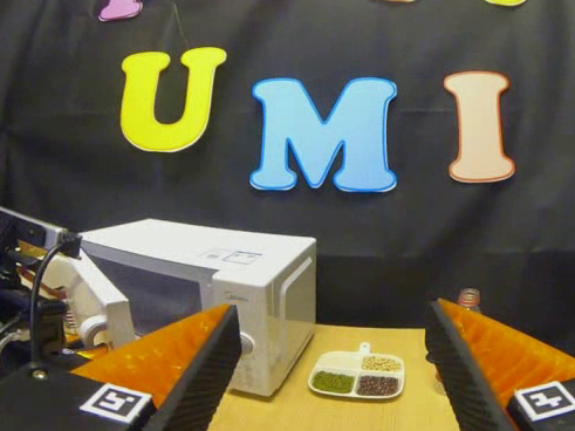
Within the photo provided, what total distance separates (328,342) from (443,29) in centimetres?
85.6

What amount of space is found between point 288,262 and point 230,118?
0.506 metres

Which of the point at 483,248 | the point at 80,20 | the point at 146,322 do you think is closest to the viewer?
the point at 146,322

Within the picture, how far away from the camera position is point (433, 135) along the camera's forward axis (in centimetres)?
78.9

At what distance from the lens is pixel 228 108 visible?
0.903 meters

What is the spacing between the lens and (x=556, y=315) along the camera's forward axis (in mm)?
734

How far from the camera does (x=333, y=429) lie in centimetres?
46.2

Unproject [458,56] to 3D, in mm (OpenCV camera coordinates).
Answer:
(407, -420, 747)

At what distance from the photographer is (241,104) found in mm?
895

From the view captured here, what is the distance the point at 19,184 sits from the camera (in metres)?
1.031

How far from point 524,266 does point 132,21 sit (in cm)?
133.8

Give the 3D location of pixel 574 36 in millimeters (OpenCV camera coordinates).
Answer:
(701, -466, 614)

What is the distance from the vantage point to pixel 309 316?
2.324 ft

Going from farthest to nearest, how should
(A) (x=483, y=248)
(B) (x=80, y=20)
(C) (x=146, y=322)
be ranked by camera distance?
(B) (x=80, y=20) → (A) (x=483, y=248) → (C) (x=146, y=322)

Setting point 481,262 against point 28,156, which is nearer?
point 481,262

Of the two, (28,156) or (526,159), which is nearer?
(526,159)

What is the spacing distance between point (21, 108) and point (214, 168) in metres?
0.806

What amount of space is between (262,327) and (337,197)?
465mm

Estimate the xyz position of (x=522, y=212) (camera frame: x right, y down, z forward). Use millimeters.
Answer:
(538, 13, 744)

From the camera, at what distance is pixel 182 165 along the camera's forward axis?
0.952 meters

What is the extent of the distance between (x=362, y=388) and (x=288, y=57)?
0.829 m

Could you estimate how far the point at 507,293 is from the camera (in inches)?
30.59

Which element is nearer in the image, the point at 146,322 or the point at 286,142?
the point at 146,322
